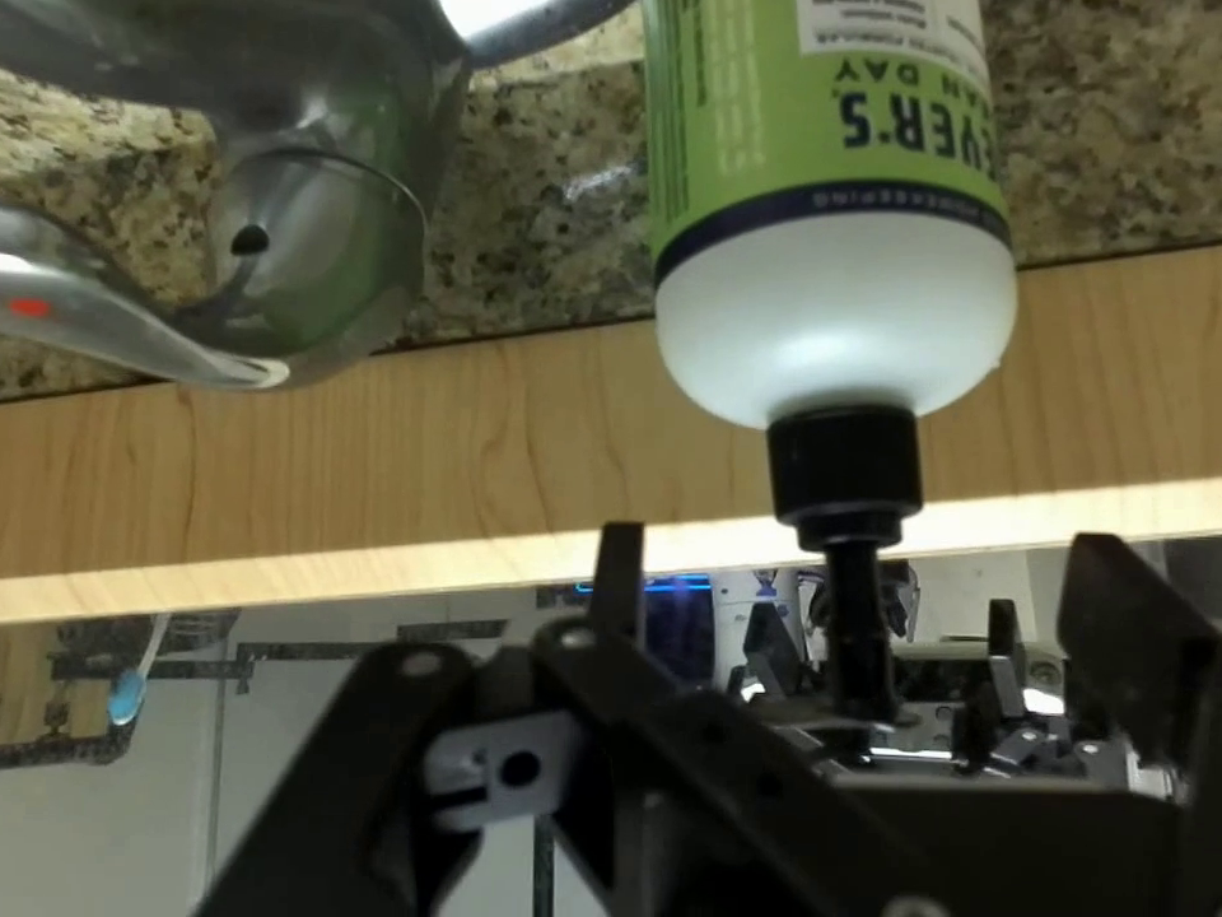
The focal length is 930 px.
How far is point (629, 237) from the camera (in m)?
0.264
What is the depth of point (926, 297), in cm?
15.8
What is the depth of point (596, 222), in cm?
26.6
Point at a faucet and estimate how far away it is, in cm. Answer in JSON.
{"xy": [323, 80], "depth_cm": 19.8}
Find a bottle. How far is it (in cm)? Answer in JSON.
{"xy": [828, 205], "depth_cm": 15.5}
